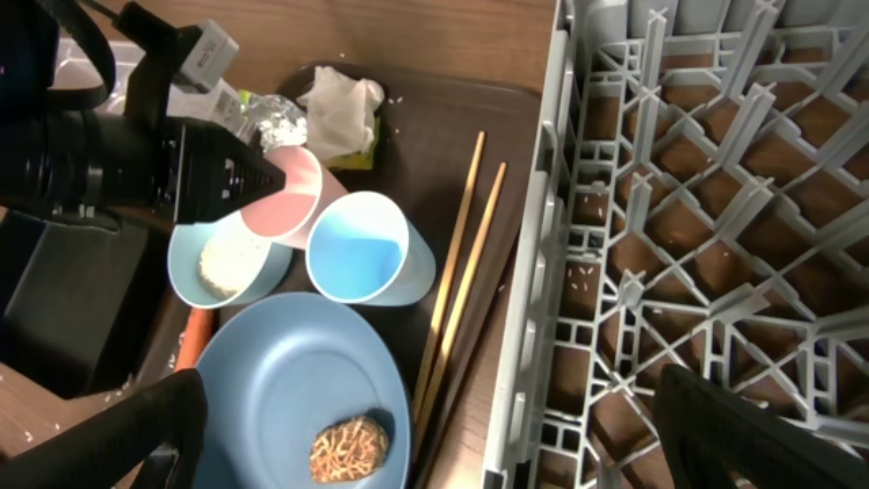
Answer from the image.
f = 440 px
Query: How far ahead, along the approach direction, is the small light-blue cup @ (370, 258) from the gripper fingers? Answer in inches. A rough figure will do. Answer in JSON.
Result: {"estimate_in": 10}
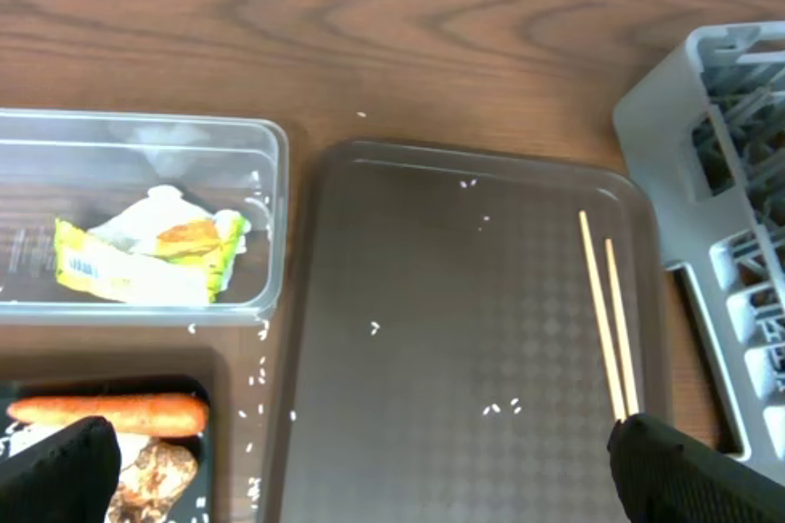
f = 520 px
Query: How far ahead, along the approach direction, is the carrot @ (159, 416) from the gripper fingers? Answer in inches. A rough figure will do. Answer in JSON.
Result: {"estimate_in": 8}
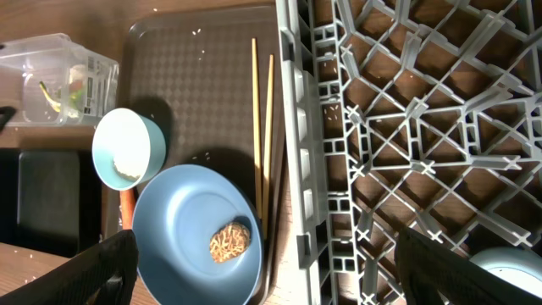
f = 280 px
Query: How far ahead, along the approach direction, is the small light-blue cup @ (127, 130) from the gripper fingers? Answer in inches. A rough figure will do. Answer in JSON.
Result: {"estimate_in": 13}
